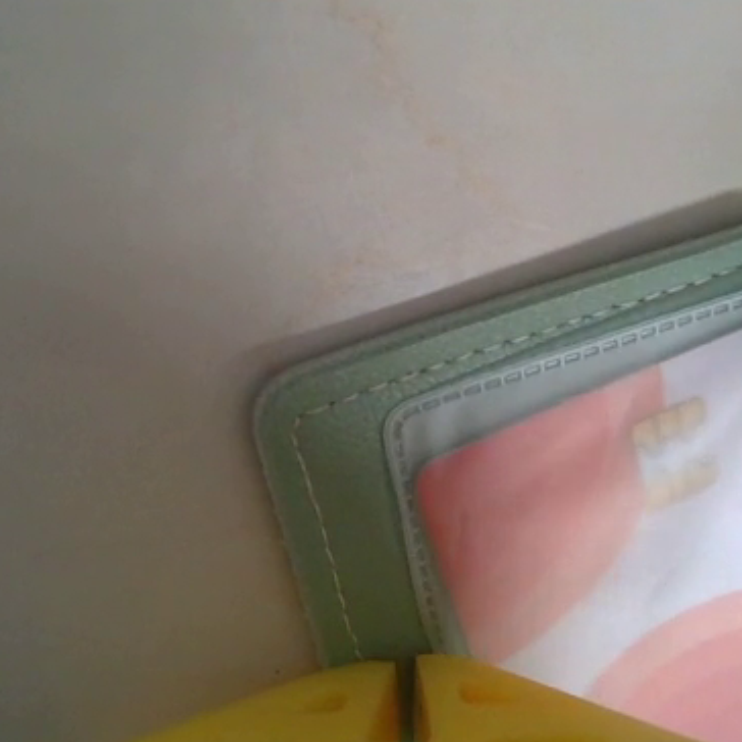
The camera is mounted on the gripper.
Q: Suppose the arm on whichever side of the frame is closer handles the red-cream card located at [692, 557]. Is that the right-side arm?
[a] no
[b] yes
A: [b]
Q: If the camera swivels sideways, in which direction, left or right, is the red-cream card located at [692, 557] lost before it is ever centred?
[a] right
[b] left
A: [b]
